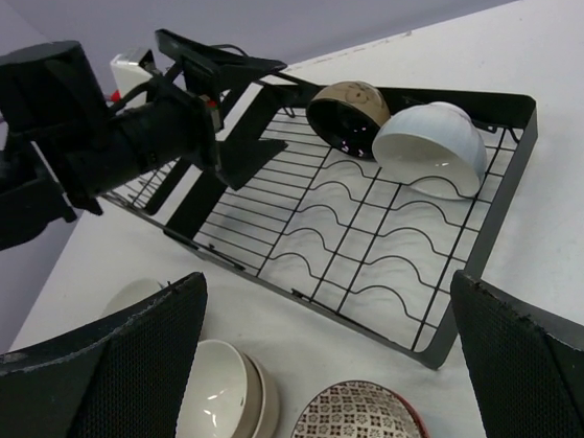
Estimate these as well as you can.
Q: Is the rack at (481, 239) at a distance of less than 12 centimeters from the tips of the gripper fingers?
[A] Yes [B] No
A: B
